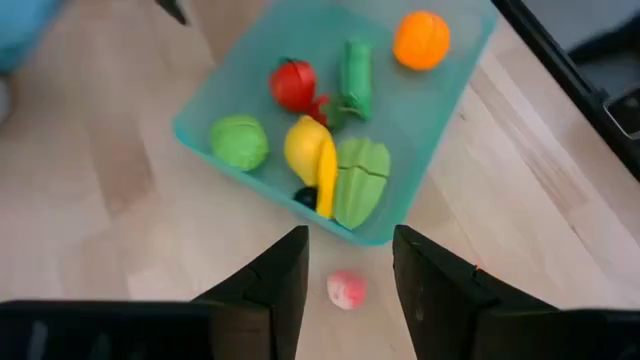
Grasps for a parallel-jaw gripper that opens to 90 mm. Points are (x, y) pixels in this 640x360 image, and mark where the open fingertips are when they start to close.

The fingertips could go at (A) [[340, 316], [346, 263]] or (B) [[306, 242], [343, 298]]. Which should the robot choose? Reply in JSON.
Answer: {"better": "A", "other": "finger_hits_object"}

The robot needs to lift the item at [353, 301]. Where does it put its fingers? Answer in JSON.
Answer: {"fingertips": [[341, 257], [348, 322]]}

